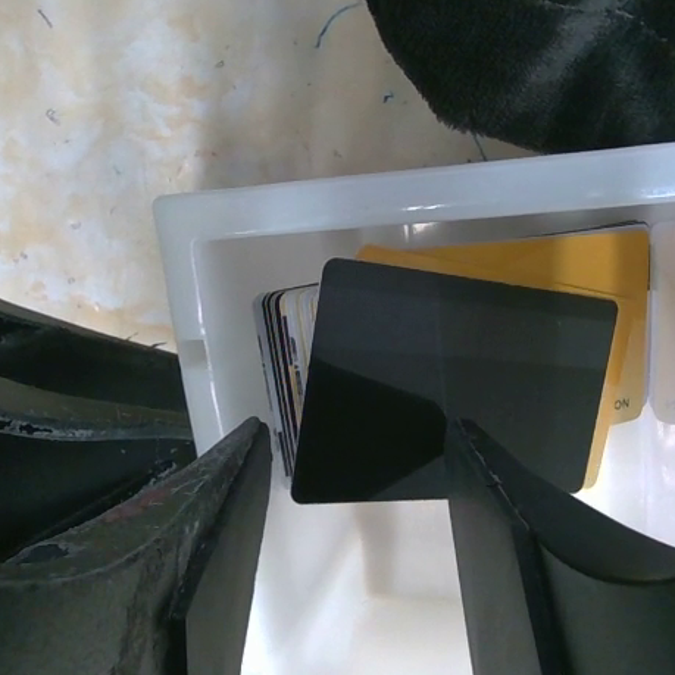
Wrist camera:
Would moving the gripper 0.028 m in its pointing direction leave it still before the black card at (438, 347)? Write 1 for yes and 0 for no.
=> 0
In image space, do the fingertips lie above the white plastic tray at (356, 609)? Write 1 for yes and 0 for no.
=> 1.
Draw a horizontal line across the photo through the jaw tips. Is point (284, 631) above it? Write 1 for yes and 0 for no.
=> 0.
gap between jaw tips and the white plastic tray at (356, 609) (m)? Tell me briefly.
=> 0.129 m.
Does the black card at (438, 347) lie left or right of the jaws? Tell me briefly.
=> Right.
